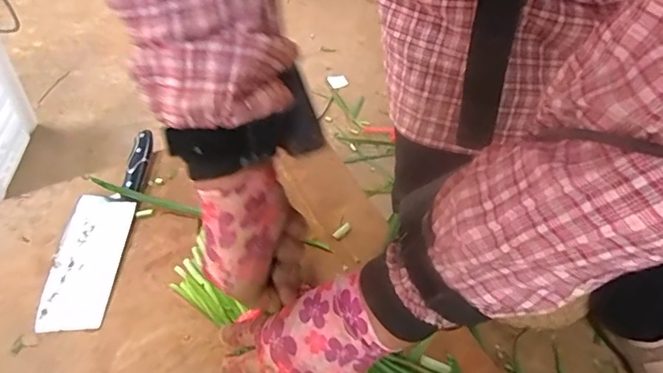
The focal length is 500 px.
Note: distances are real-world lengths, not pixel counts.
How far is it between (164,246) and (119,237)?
0.057m

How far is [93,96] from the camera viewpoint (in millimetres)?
1430

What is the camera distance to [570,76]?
0.245 meters

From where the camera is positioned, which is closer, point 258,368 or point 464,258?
point 464,258

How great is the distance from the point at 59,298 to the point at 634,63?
0.540 meters

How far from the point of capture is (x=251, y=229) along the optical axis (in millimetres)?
340

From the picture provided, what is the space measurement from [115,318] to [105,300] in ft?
0.086

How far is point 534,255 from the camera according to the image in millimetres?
248

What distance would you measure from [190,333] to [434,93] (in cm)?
33.1

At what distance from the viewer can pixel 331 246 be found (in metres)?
0.551

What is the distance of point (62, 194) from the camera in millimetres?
623

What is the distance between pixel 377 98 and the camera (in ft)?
4.381

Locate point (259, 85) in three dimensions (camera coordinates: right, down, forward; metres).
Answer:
(-0.047, -0.064, 0.313)

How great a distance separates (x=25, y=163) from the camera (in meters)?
1.201

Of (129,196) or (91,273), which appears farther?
(129,196)

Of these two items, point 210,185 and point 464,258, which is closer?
point 464,258

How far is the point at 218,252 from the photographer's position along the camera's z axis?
0.342 m

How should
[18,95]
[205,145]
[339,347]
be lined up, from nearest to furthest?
[205,145] → [339,347] → [18,95]

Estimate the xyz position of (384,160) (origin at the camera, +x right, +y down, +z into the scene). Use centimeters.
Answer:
(11.9, -6.2, 117.8)

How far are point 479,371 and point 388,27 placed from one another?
324 mm

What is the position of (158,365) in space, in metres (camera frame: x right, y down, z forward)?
(-0.164, 0.169, 0.467)

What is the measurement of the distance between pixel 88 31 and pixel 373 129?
1.130m

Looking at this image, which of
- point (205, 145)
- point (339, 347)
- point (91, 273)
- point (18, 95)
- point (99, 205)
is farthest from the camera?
point (18, 95)
